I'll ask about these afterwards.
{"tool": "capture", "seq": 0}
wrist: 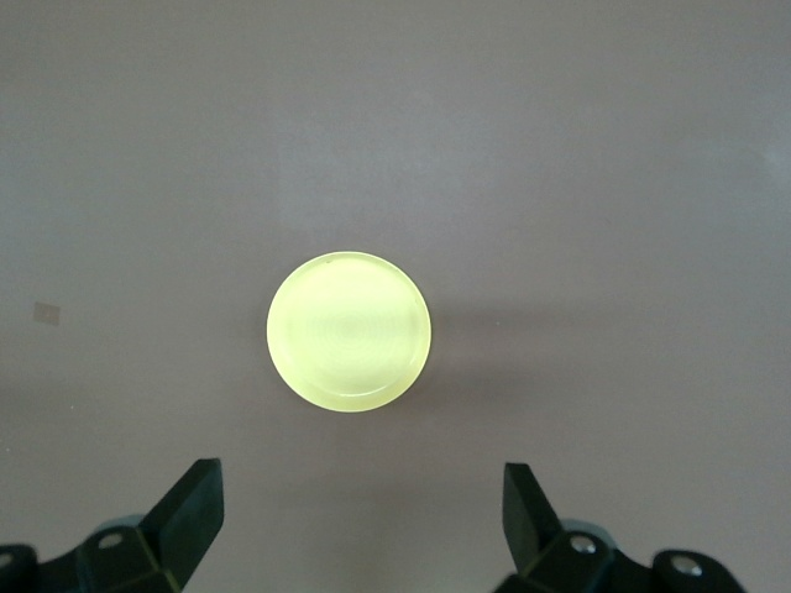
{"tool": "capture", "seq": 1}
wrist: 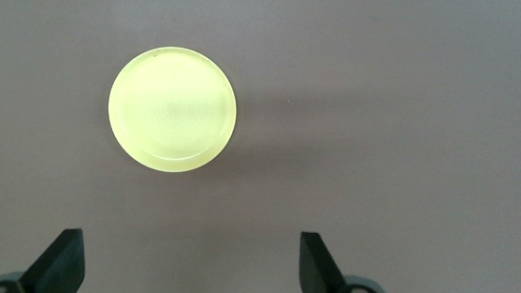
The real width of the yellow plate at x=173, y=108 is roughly 7 in.
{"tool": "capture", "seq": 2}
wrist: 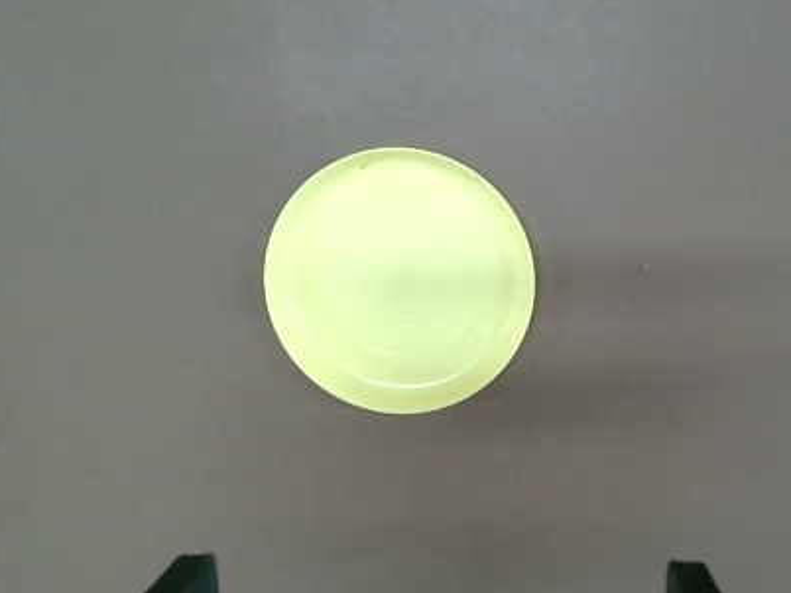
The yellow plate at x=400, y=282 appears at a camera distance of 21 in.
